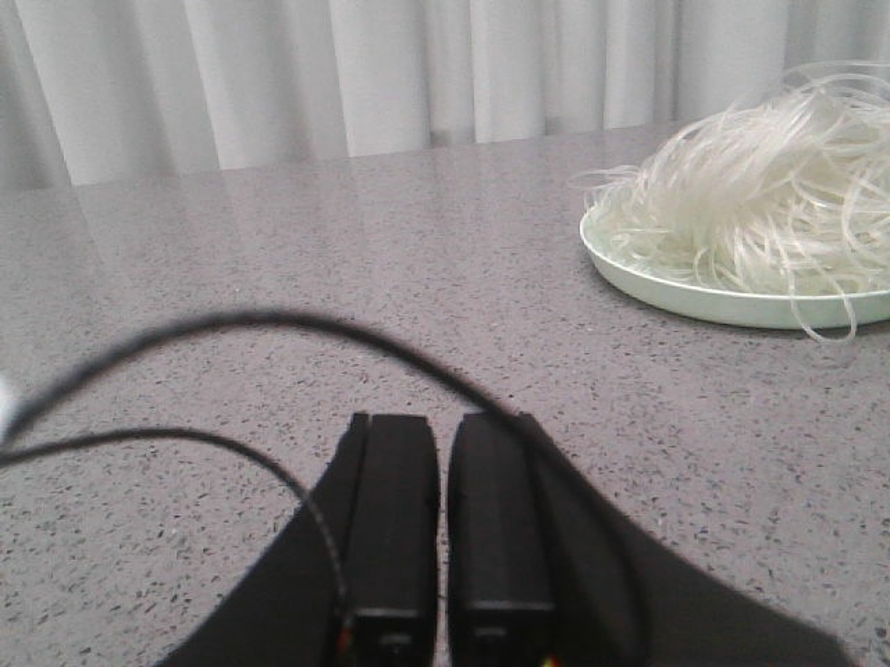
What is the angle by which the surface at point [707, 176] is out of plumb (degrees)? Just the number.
21
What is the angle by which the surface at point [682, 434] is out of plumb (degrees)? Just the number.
90
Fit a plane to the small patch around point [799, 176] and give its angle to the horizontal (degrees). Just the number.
86
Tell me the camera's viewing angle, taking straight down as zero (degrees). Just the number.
62
